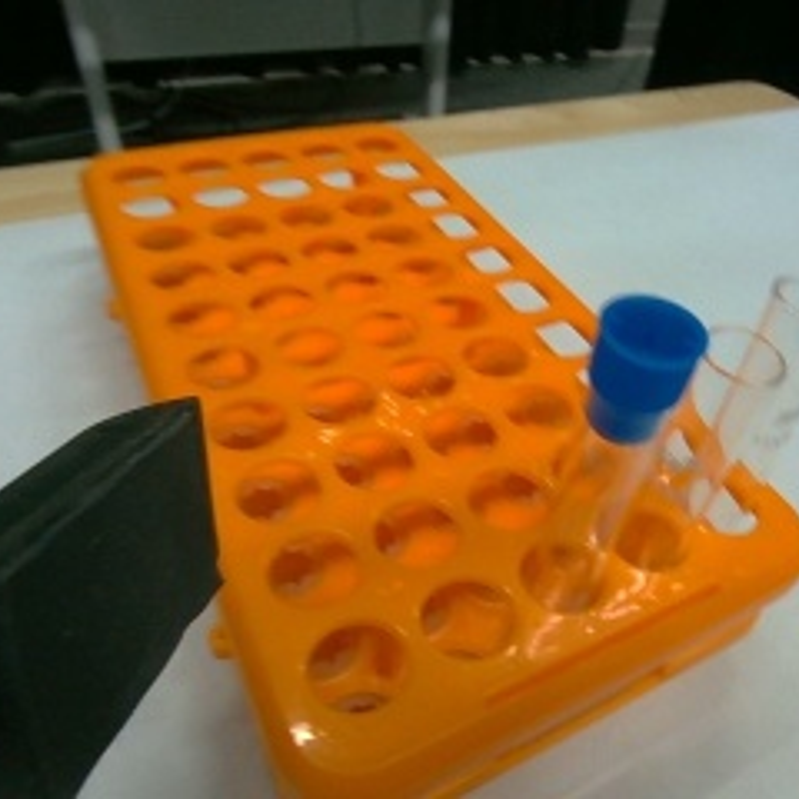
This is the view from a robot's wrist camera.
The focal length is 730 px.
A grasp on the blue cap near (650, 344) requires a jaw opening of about 15 mm.
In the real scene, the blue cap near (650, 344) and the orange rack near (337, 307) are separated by 125 mm, point to point.
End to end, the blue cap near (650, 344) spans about 23 mm.
